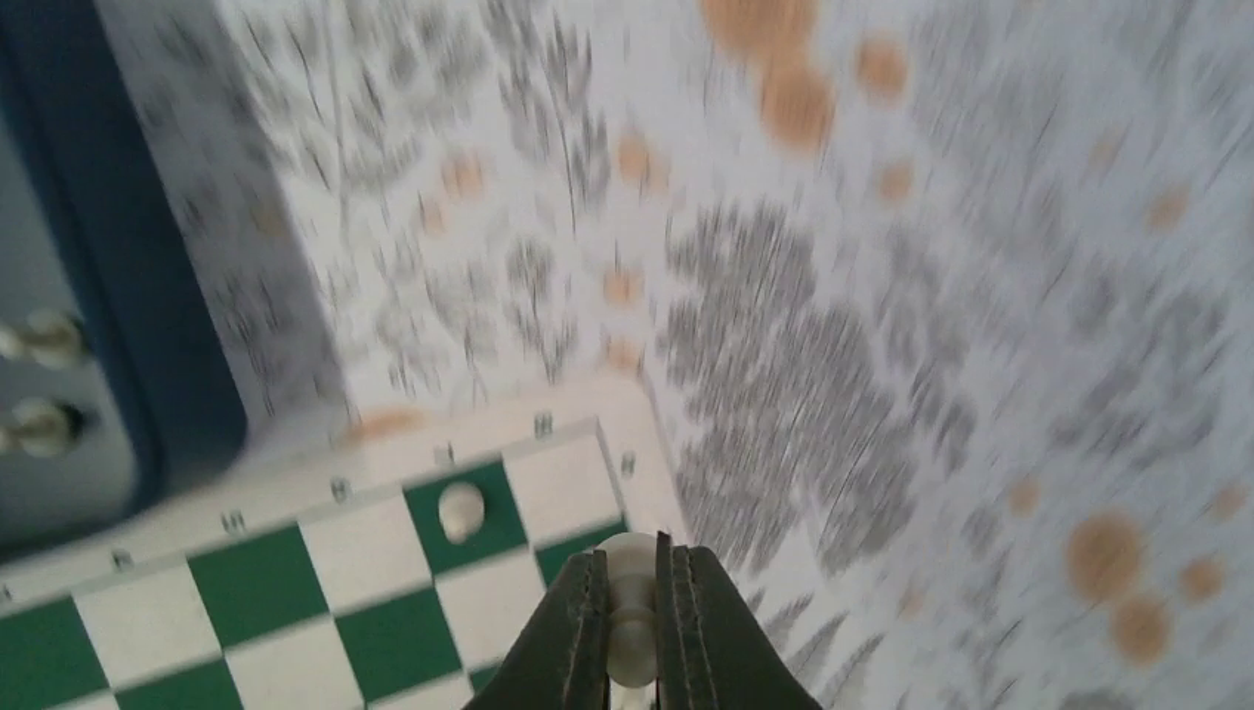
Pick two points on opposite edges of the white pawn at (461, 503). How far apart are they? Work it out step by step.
True size ≈ 2.1 cm
Opposite edges: (461, 482), (461, 542)
Size in pixels = 542 − 482 = 60 px
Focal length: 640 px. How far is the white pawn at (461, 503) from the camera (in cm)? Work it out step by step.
Distance from the camera = focal length × true size ÷ size in pixels = 640 × 2.1 ÷ 60 = 22.4 cm
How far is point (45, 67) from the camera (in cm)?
17.1
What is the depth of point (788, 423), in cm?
25.2
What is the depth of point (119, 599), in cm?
21.4
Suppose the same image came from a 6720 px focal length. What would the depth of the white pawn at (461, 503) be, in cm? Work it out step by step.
Distance from the camera = focal length × true size ÷ size in pixels = 6720 × 2.1 ÷ 60 = 235.2 cm
